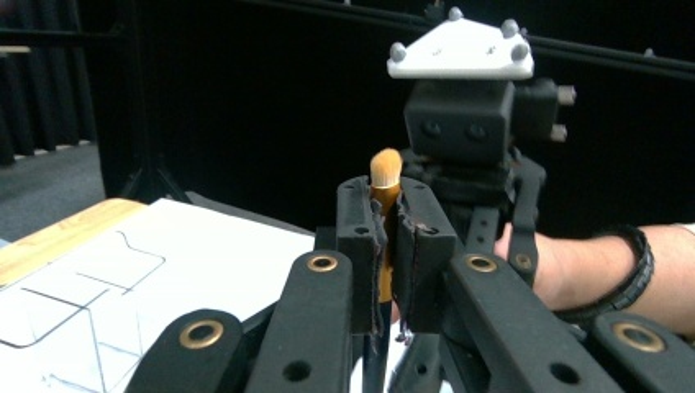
- closer to camera (the point at (307, 56) vs the makeup brush near (386, 176)): the makeup brush near (386, 176)
- the point at (492, 197) distance from lens: 16 centimetres
- nearest pick (the point at (63, 149), the point at (513, 230)): the point at (513, 230)
- measured depth of the point at (177, 59): 125 centimetres
